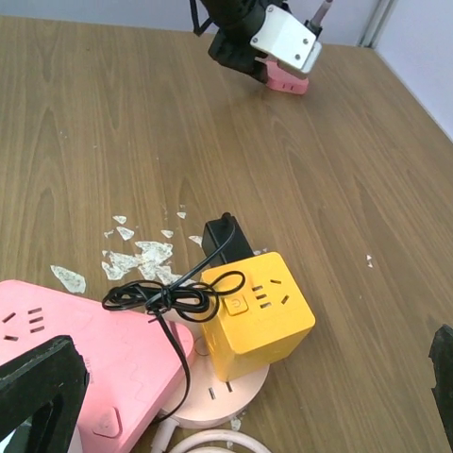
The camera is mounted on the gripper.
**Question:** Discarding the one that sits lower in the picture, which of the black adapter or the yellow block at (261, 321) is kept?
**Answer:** the black adapter

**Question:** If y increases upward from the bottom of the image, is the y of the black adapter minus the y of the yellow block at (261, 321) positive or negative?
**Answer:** positive

